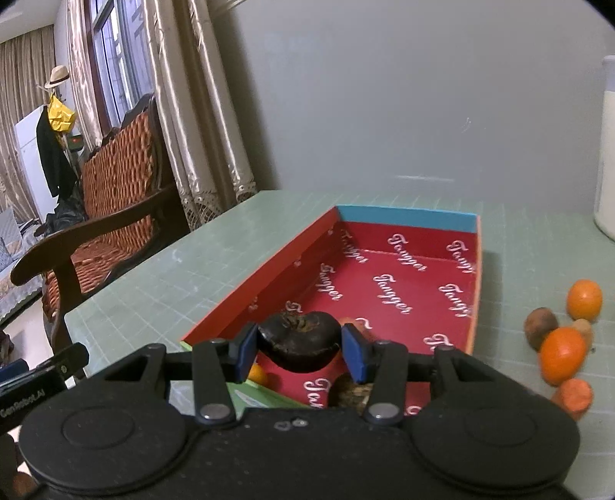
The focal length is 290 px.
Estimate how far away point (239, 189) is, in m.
0.710
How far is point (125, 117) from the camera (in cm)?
93.6
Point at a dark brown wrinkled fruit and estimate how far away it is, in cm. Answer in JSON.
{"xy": [300, 342], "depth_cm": 12.1}
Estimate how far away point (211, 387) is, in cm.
6.7
